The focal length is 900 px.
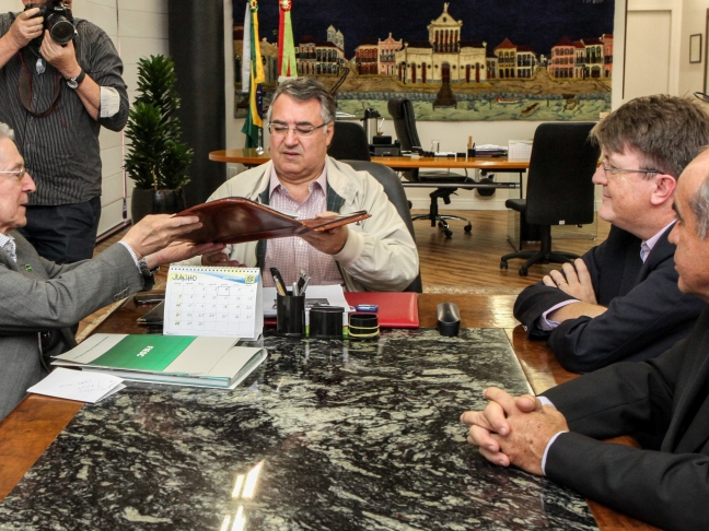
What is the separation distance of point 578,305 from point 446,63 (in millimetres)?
7949

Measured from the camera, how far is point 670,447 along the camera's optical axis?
147 cm

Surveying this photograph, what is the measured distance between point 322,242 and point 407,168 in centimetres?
560

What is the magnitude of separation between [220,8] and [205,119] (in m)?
1.35

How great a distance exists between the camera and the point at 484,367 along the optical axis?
1.94 metres

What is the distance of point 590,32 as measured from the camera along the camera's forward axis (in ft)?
31.5

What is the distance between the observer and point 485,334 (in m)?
2.22

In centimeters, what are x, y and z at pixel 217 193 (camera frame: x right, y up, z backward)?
(-46, 24, -297)

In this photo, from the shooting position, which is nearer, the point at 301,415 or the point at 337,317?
the point at 301,415

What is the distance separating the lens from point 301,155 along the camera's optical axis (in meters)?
2.78

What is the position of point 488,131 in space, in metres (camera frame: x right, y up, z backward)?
(1.47, 1.47, -9.96)

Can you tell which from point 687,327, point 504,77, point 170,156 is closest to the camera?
point 687,327

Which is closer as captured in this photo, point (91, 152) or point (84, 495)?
point (84, 495)

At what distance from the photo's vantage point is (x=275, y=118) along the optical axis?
2807 millimetres

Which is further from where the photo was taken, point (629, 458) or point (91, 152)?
point (91, 152)

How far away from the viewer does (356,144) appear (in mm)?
5825

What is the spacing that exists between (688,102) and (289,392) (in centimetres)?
124

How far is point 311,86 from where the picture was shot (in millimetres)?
2829

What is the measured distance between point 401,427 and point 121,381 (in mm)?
601

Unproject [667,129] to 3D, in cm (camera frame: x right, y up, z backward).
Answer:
(74, 32, -217)

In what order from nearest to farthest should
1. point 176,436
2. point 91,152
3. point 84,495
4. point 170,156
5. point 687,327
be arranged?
point 84,495 < point 176,436 < point 687,327 < point 91,152 < point 170,156

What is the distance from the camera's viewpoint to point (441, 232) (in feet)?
27.8

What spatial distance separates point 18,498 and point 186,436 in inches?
12.7
